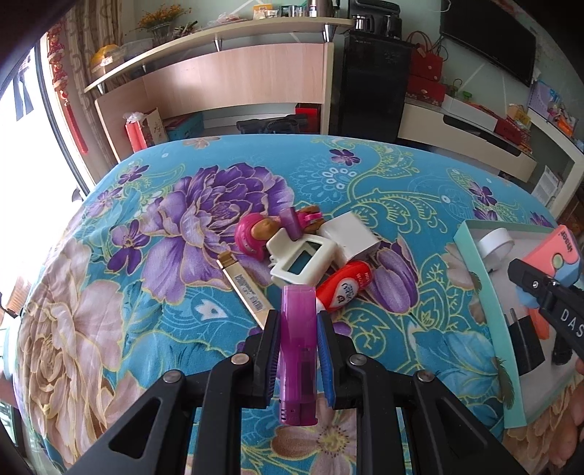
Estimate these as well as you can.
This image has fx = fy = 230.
**Tell me the distance from the viewpoint to pixel (380, 79). Tell me briefly.**
Around 80.6 centimetres.

**Tell me the distance from the viewpoint to pixel (239, 372). Tell me briefly.**
Around 6.8 centimetres.

**Tell me the distance from the viewpoint to pixel (312, 102). Tell me briefly.**
Around 111.4 centimetres.

**Tell me the distance from the viewpoint to pixel (417, 98). Tell me briefly.**
Around 98.4 centimetres.

**Tell me the distance from the viewpoint to pixel (254, 322). Tell me briefly.**
Around 16.9 centimetres.

**Tell me the distance from the viewpoint to pixel (384, 307). Tell me briefly.**
Around 17.9 centimetres.

